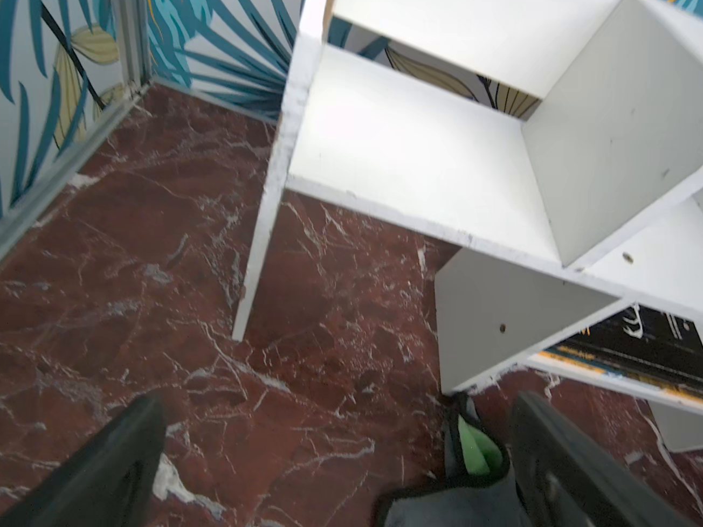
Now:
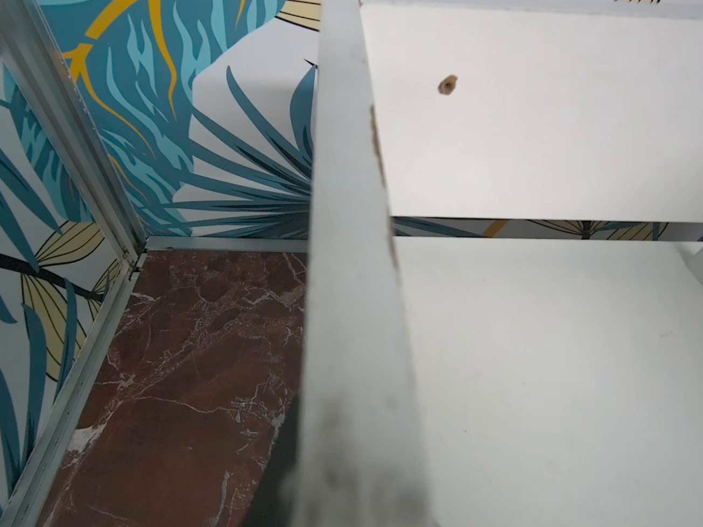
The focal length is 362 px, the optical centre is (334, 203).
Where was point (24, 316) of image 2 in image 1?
[52, 78]
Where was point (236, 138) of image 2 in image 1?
[253, 7]
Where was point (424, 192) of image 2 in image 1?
[373, 5]
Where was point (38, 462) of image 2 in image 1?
[35, 195]
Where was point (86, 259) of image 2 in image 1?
[102, 67]
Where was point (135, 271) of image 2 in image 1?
[137, 95]
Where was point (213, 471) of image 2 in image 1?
[176, 230]
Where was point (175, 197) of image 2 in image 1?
[187, 45]
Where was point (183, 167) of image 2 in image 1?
[202, 18]
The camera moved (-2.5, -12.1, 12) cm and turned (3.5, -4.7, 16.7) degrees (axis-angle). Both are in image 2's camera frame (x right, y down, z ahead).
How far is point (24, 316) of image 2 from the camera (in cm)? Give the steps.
In image 1: (52, 78)
Lens distortion: small, but non-square pixels can throw off triangulation
Depth ≈ 35.8 cm
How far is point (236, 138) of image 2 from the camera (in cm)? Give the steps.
In image 1: (253, 7)
Lens distortion: small, but non-square pixels can throw off triangulation
Depth ≈ 41.9 cm
